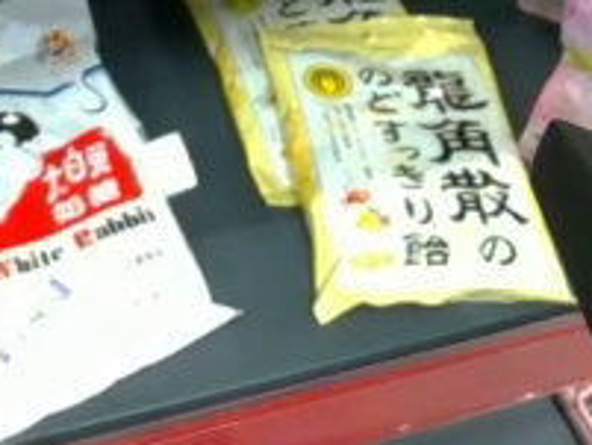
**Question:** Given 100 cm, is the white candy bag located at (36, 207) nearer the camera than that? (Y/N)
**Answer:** Y.

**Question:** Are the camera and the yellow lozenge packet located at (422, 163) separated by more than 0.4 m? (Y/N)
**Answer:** Y.

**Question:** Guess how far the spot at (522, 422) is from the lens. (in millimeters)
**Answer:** 933 mm.

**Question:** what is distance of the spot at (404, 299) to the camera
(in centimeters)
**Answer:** 49.7 cm.

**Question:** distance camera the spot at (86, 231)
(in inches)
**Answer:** 18.1 in.

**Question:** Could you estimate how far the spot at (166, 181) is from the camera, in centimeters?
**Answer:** 50.3 cm.

